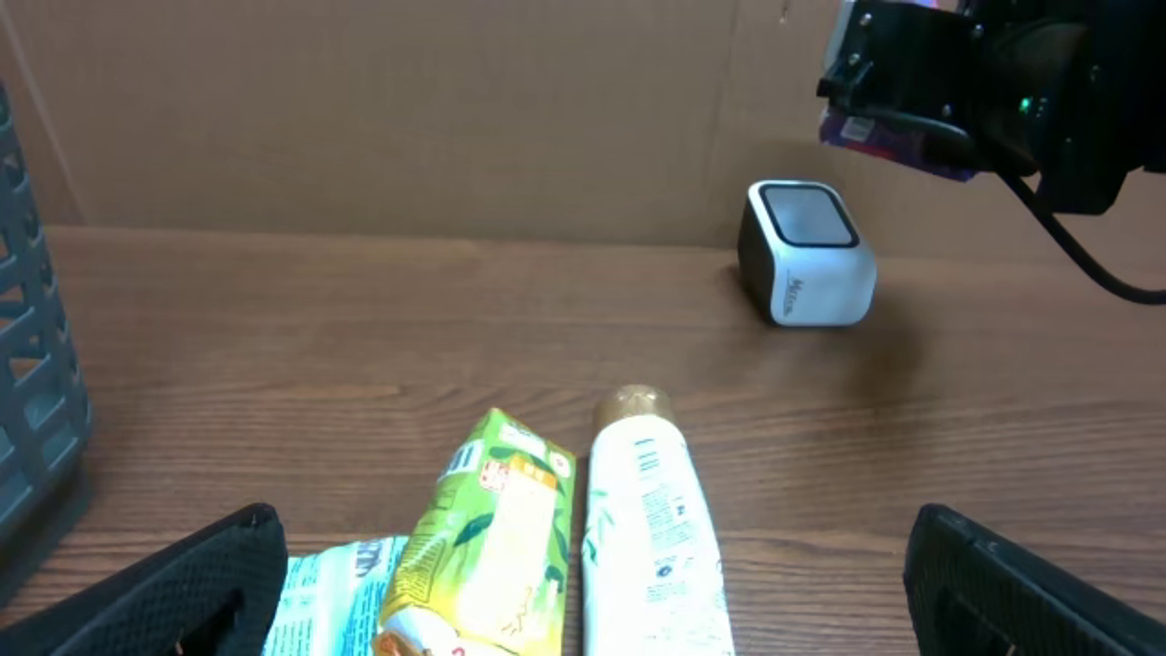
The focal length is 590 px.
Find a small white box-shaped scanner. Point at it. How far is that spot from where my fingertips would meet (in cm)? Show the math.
Where the fingertips would meet: pixel (579, 538), depth ≈ 9.5 cm
Small white box-shaped scanner: pixel (808, 256), depth ≈ 47.7 cm
Forward = object depth - fingertip depth = 47.7 - 9.5 = 38.2 cm
Right of the fingertips ≈ 18.1 cm
Down from the fingertips ≈ -9.3 cm
Distance = √(forward² + right² + down²) = √(38.2² + 18.1² + (-9.3)²) = 43.3 cm
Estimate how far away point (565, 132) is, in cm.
57.8
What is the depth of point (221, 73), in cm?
54.6
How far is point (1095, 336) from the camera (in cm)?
51.8
